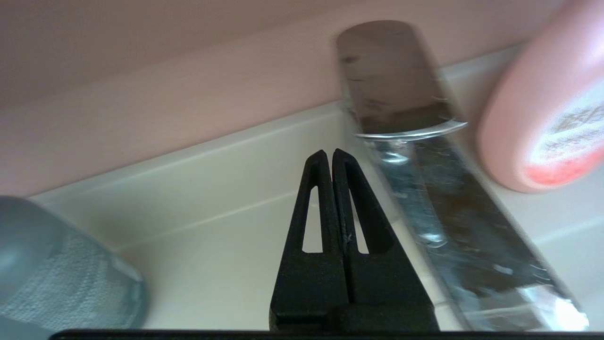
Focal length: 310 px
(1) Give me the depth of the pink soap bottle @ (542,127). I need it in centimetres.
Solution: 18.8 centimetres
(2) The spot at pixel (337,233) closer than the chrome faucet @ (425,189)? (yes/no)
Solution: Yes
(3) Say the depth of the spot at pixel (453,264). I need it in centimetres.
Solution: 11.0 centimetres
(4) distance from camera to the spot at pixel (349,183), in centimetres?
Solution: 11.3 centimetres
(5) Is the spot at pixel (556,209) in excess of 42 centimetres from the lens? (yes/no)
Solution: No
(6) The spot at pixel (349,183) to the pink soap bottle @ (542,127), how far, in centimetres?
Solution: 15.6 centimetres
